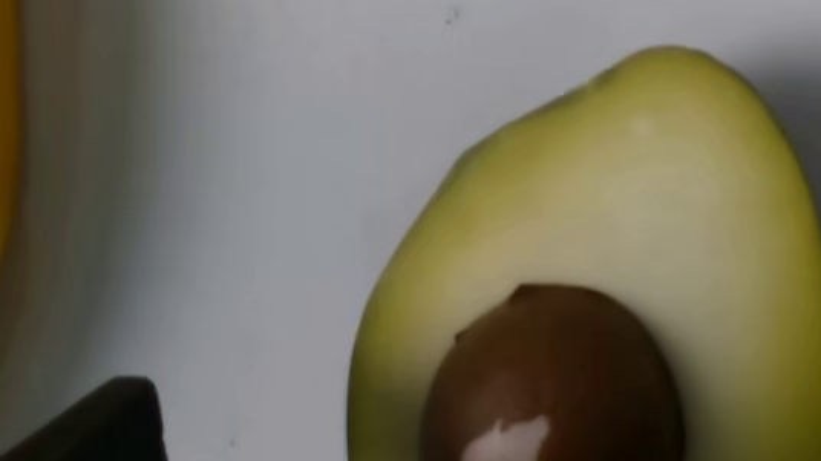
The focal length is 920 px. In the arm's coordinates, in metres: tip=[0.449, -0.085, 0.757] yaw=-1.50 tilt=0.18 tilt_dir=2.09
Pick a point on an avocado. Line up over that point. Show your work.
Avocado: at (613, 322)
Spot straight below the gripper: (523, 411)
Offset right in the image ≈ 0.011 m
Offset up in the image ≈ 0.019 m
Image right, in the arm's axes = (cos(yaw), sin(yaw)) = (cos(-1.50), sin(-1.50)) = (0.071, -0.997)
Image up, in the arm's axes = (-sin(yaw), cos(yaw)) = (0.997, 0.071)
Move = offset right × image right + offset up × image up = 0.011 × (0.071, -0.997) + 0.019 × (0.997, 0.071) = (0.020, -0.010) m
New position = tip + move = (0.449, -0.085) + (0.020, -0.010) = (0.469, -0.095) m
Length of the move = √(0.020² + (-0.010)²) = 0.022 m
Lined up to begin with (within 0.02 m)? 0.022 ≥ 0.02, so no
